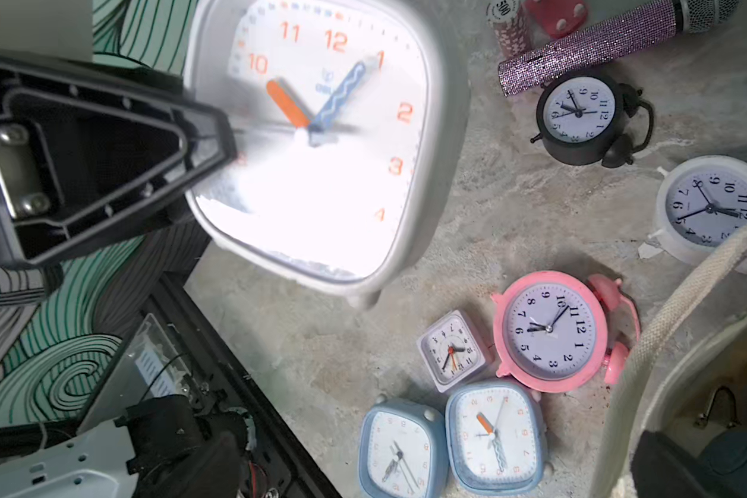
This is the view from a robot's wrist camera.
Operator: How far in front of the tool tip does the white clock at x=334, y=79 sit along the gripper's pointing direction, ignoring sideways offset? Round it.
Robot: 3in
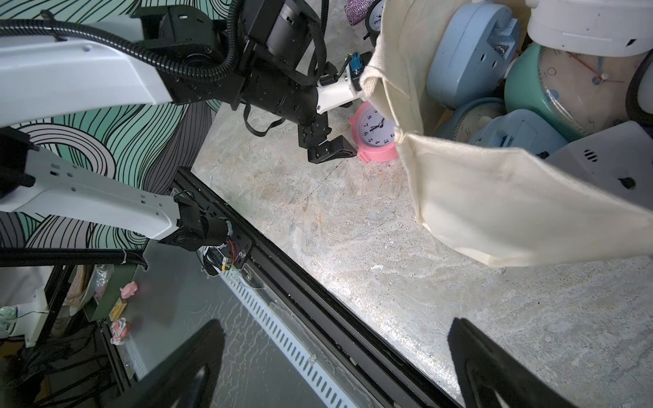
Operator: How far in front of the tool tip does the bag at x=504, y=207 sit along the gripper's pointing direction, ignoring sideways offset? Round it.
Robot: 3in
